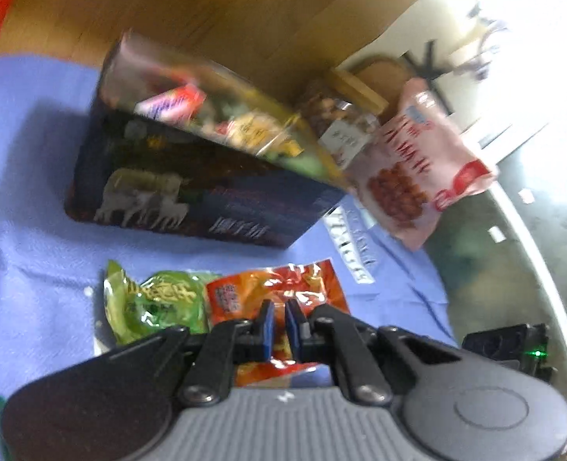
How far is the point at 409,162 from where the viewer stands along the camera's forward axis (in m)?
0.426

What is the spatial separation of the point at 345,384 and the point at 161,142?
128mm

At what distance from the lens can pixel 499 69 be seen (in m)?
0.427

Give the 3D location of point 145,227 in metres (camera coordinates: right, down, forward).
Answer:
(-0.089, -0.002, 0.172)

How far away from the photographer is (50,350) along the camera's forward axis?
9.4 cm

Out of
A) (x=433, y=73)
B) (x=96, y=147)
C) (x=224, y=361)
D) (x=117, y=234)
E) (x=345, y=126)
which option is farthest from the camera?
(x=433, y=73)

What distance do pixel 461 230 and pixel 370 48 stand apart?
0.461 meters

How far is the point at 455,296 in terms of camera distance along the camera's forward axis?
22.78 inches

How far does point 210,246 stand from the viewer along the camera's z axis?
0.209 meters

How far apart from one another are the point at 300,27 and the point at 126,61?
0.214 metres

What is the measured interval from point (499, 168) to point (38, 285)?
2.546 feet

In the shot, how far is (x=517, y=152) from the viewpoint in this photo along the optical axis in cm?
49.5

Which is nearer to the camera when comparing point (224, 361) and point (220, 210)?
point (224, 361)

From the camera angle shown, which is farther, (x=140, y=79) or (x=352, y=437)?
(x=140, y=79)

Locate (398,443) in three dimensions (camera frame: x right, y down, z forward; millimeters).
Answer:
(23, 43, 43)

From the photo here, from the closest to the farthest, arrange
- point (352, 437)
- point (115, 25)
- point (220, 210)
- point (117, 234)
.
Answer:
point (352, 437) → point (117, 234) → point (220, 210) → point (115, 25)

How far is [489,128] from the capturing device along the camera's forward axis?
540 millimetres

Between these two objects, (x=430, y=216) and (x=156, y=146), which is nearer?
(x=156, y=146)

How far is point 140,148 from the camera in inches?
4.96

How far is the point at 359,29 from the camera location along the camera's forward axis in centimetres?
30.6

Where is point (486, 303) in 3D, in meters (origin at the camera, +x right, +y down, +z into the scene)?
(0.454, 0.160, 0.520)

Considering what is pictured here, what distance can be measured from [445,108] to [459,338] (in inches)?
20.22

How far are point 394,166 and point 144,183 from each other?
0.397m
